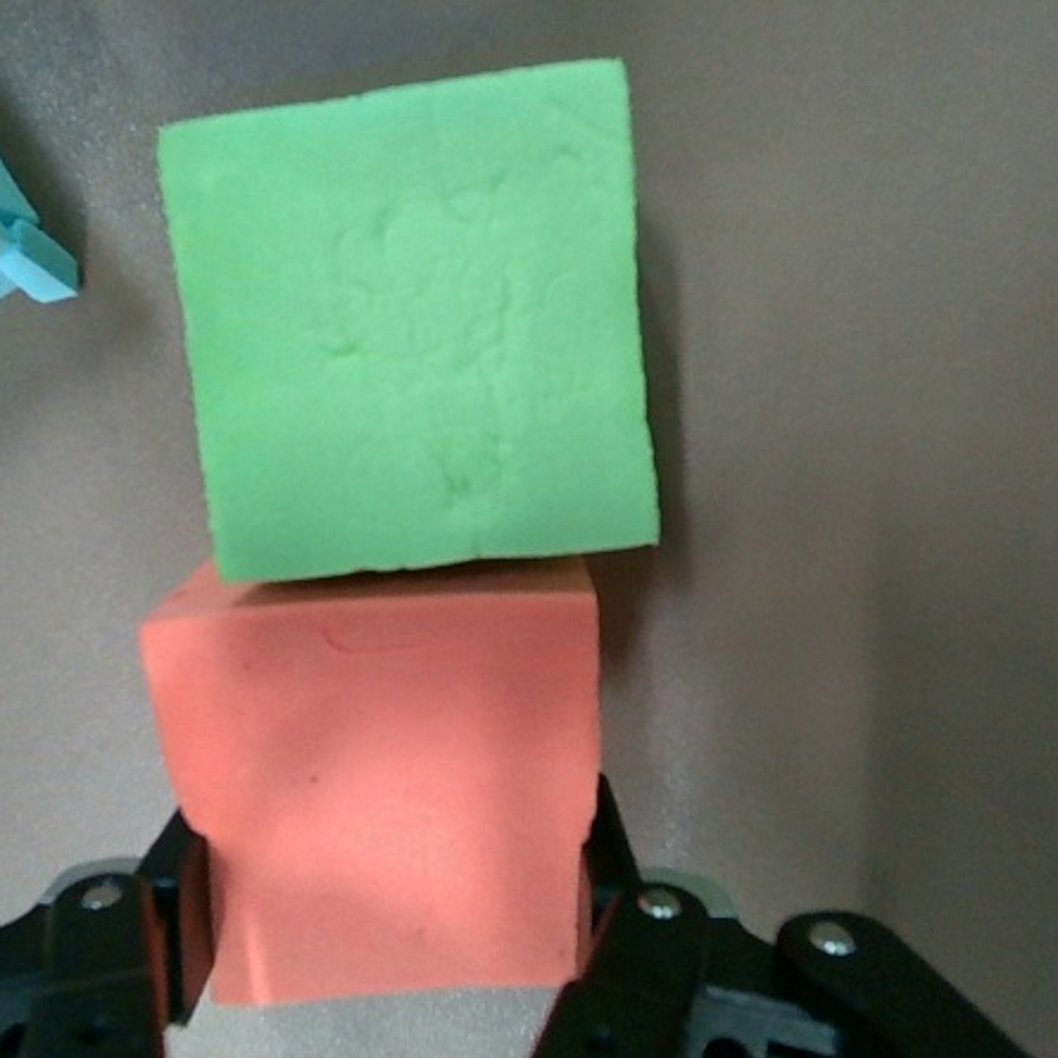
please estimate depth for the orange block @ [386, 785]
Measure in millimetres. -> 122 mm.
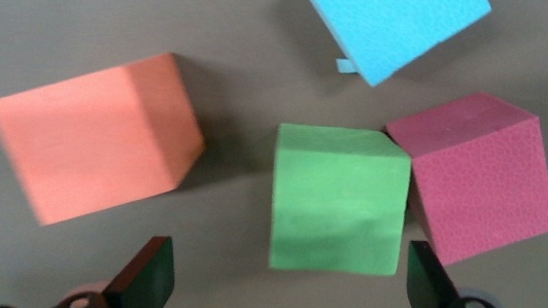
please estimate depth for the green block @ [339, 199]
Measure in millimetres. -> 177 mm.
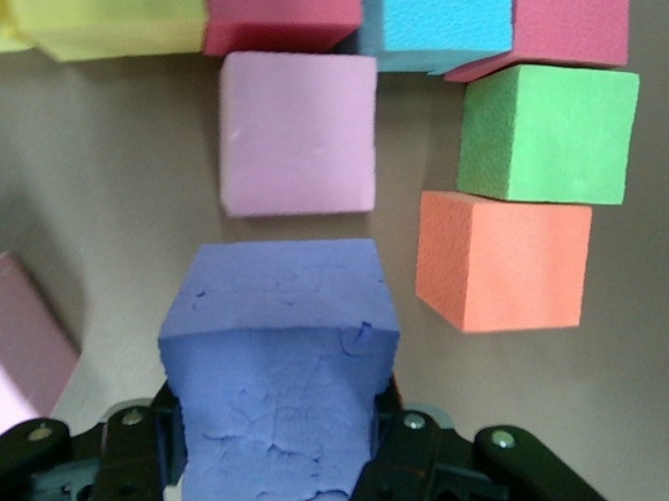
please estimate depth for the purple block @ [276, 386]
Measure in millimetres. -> 125 mm.
